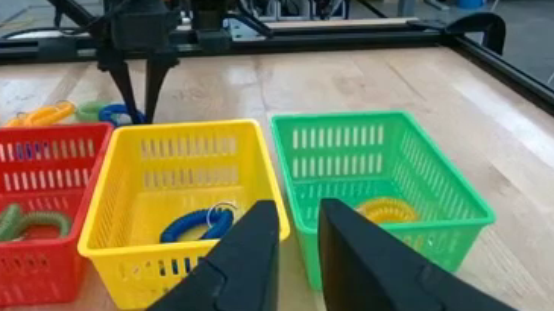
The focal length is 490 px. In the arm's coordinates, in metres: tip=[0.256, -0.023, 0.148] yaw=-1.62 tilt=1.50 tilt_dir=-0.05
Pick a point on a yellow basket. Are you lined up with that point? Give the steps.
Yellow basket: pixel (195, 164)
Going straight down, the gripper lands: below the image
Offset right in the image ≈ -0.055 m
Offset up in the image ≈ 0.252 m
Image right, in the arm's axes = (cos(yaw), sin(yaw)) = (cos(-1.62), sin(-1.62)) = (-0.049, -0.999)
Image up, in the arm's axes = (-sin(yaw), cos(yaw)) = (0.999, -0.049)
Move = offset right · image right + offset up · image up = -0.055 · (-0.049, -0.999) + 0.252 · (0.999, -0.049) = (0.254, 0.043) m
New position = tip + move = (0.256, -0.023) + (0.254, 0.043) = (0.510, 0.020) m
Length of the move = √(0.254² + 0.043²) = 0.258 m
Lined up (within 0.02 m)? 0.258 ≥ 0.02, so no
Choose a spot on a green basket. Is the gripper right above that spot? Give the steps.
Green basket: pixel (357, 157)
Going straight down, the gripper lands: below the image
Offset right in the image ≈ 0.075 m
Offset up in the image ≈ 0.263 m
Image right, in the arm's axes = (cos(yaw), sin(yaw)) = (cos(-1.62), sin(-1.62)) = (-0.049, -0.999)
Image up, in the arm's axes = (-sin(yaw), cos(yaw)) = (0.999, -0.049)
Move = offset right · image right + offset up · image up = 0.075 · (-0.049, -0.999) + 0.263 · (0.999, -0.049) = (0.259, -0.088) m
New position = tip + move = (0.256, -0.023) + (0.259, -0.088) = (0.515, -0.111) m
Length of the move = √(0.259² + (-0.088)²) = 0.274 m
Lined up (within 0.02 m)? 0.274 ≥ 0.02, so no
